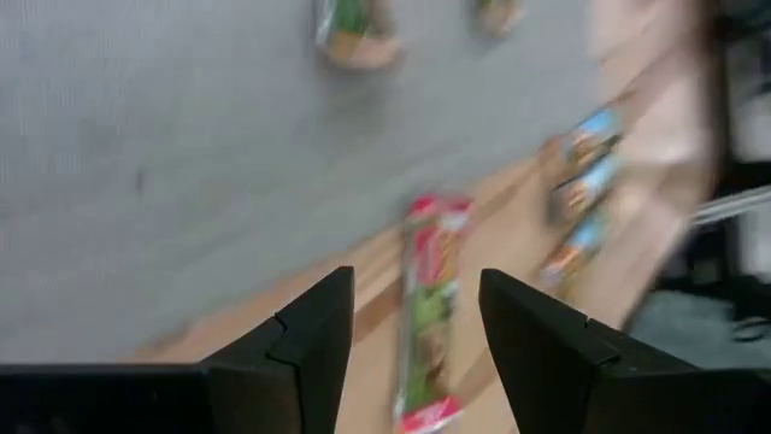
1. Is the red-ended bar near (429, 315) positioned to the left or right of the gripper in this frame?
right
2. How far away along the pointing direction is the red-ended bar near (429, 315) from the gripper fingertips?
9.5 cm
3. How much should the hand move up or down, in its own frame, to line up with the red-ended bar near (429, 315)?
down 7.1 cm
